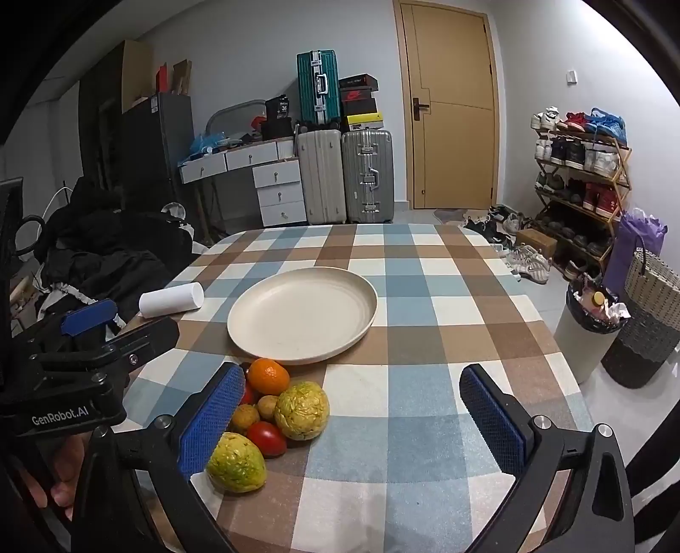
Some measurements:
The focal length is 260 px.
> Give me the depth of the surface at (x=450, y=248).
0.53 meters
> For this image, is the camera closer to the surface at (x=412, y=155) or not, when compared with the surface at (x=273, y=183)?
no
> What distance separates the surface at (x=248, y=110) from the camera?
1.74 meters
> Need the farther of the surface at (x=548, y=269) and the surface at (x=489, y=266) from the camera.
the surface at (x=548, y=269)
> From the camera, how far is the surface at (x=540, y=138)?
1.24 meters
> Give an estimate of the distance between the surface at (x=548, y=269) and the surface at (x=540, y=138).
0.98 meters
